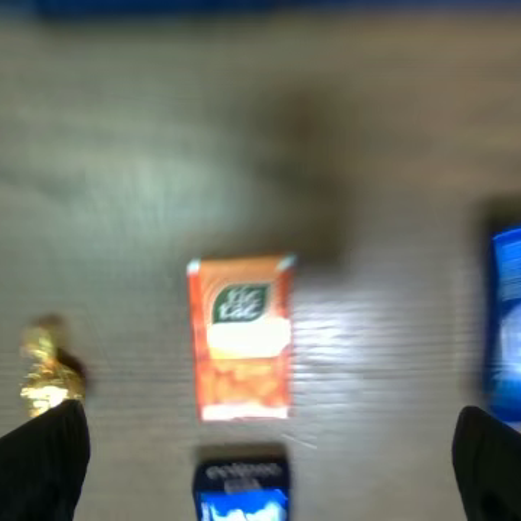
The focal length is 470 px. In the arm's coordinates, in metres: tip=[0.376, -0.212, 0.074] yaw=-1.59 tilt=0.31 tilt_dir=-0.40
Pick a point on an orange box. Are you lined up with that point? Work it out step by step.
Orange box: pixel (239, 336)
Going straight down, the gripper lands at: (251, 331)
Offset right in the picture ~ -0.004 m
Offset up in the picture ~ -0.002 m
Picture right, in the arm's axes = (cos(yaw), sin(yaw)) = (cos(-1.59), sin(-1.59)) = (-0.019, -1.000)
Picture up, in the arm's axes = (-sin(yaw), cos(yaw)) = (1.000, -0.019)
Move = offset right * picture right + offset up * picture up = -0.004 * (-0.019, -1.000) + (-0.002) * (1.000, -0.019) = (-0.002, 0.004) m
Goal = tip + move = (0.376, -0.212) + (-0.002, 0.004) = (0.374, -0.208) m
Length of the move = sqrt((-0.002)**2 + 0.004**2) = 0.004 m
Lined up (within 0.02 m)? 0.004 < 0.02, so yes
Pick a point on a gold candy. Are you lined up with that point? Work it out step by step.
Gold candy: pixel (45, 366)
Going straight down, the gripper lands at: (251, 331)
Offset right in the picture ~ -0.079 m
Offset up in the picture ~ -0.019 m
Picture right, in the arm's axes = (cos(yaw), sin(yaw)) = (cos(-1.59), sin(-1.59)) = (-0.019, -1.000)
Picture up, in the arm's axes = (-sin(yaw), cos(yaw)) = (1.000, -0.019)
Move = offset right * picture right + offset up * picture up = -0.079 * (-0.019, -1.000) + (-0.019) * (1.000, -0.019) = (-0.017, 0.079) m
Goal = tip + move = (0.376, -0.212) + (-0.017, 0.079) = (0.359, -0.133) m
Length of the move = sqrt((-0.017)**2 + 0.079**2) = 0.081 m
Lined up (within 0.02 m)? 0.081 >= 0.02, so no
